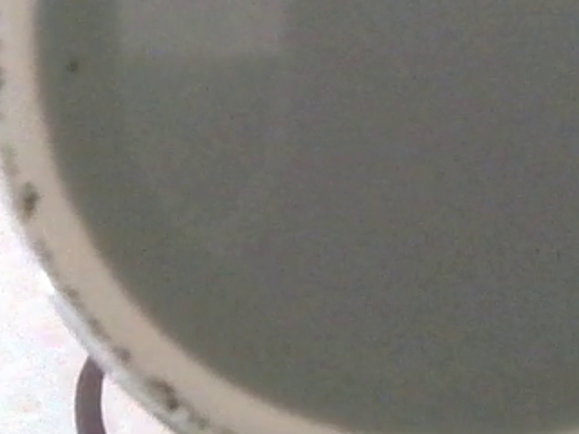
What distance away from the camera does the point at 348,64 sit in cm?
5.9

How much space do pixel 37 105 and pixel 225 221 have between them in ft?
0.06

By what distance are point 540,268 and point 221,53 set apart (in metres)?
0.03

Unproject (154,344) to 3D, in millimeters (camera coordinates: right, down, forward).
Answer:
(-10, 9, 56)

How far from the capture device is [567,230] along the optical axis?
0.05 meters

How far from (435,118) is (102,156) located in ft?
0.09

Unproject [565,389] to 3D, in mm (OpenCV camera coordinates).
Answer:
(21, 13, 52)

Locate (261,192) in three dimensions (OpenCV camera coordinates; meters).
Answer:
(-0.002, -0.002, 0.059)

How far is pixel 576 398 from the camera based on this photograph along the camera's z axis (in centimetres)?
5.2

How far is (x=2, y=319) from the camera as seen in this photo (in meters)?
0.68

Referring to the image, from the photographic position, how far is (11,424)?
690mm

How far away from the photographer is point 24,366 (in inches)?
26.92

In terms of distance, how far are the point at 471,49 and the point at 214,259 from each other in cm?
2.7

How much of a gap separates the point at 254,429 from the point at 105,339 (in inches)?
0.51

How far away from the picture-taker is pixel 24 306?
677 millimetres

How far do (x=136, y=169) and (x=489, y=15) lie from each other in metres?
0.03

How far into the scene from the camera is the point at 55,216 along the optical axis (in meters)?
0.06

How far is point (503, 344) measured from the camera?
53mm
